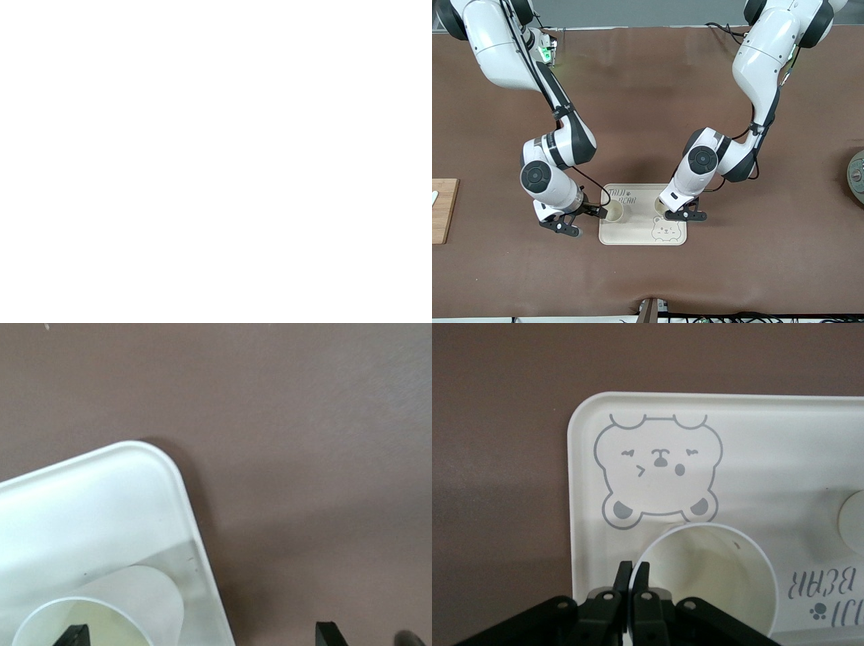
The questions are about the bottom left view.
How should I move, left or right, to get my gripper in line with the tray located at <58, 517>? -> For the tray located at <58, 517>, it's left.
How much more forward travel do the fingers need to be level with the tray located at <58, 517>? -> Around 9.8 centimeters to go.
